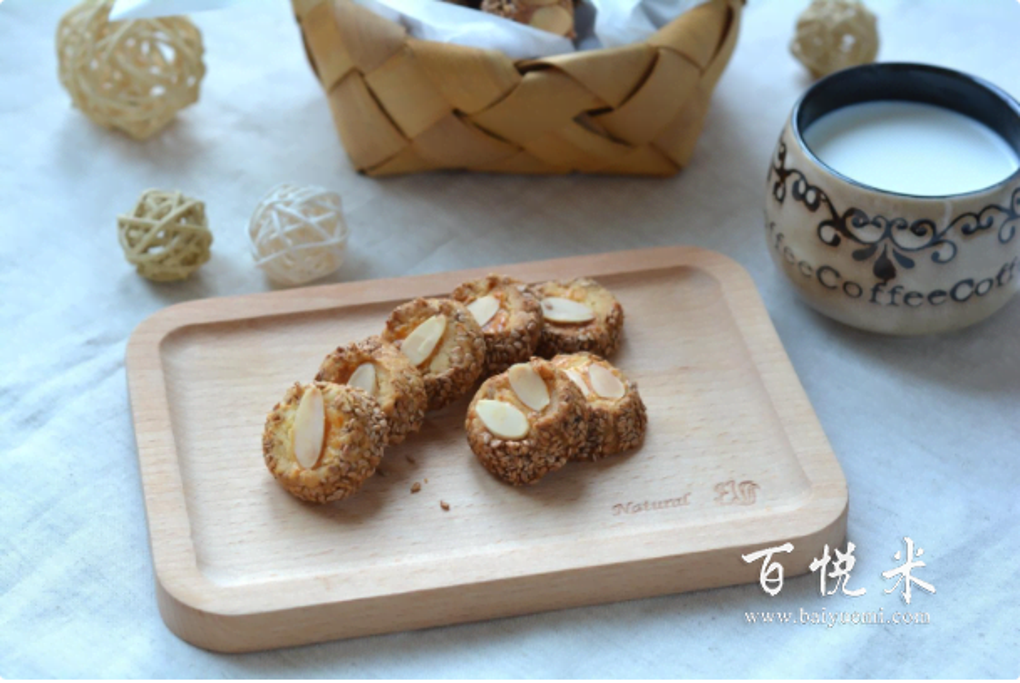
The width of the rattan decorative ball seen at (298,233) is 3.6 centimetres.
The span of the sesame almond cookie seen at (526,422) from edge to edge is 3.8 centimetres.
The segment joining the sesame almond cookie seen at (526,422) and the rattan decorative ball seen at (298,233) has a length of 13.1 centimetres.
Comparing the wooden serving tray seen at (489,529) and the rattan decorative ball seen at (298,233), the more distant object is the rattan decorative ball.
